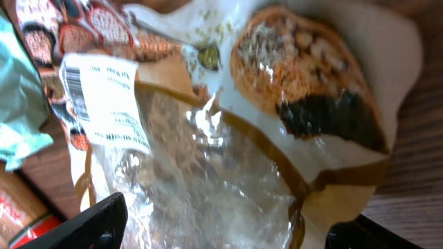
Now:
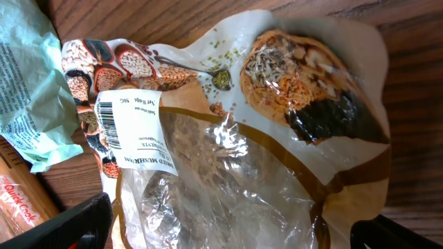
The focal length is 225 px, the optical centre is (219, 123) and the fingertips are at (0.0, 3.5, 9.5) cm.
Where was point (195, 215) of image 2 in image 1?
[169, 196]
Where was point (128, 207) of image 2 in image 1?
[98, 182]
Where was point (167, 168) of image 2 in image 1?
[142, 147]
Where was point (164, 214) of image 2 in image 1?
[136, 193]
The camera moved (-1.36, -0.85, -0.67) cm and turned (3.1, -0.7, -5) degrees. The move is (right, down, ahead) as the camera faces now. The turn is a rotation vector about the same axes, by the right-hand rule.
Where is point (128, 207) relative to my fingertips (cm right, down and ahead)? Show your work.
Match in image 1: (98, 182)
Lens distortion: small
Corrected for the turn = (98, 182) rotated by (-3.1, 0.7, 5) degrees = (95, 184)
Disparity in x = 95 - 128 = -33 px
Pixels from centre = 95 - 219 = -124 px
Depth = (focal length · move right - pixels from centre · move ahead) / disparity = (225 · (-1.36) - (-124) · (-0.67)) / (-33) = (-306 - 83.08) / (-33) = -389.08 / (-33) = 11.8 cm
Right of the camera = (x - centre x) · depth / focal length = (128 - 219) · 11.8 / 225 = -4.8 cm
Down from the camera = (y - centre y) · depth / focal length = (207 - 123) · 11.8 / 225 = 4.4 cm
From the fingertips = (right, down, depth) - fingertips = (-4.8, 4.4, 11.8) - (0.0, 3.5, 9.5) = (-4.8, 0.9, 2.3) cm
If I closed now, would that point be between the fingertips? no
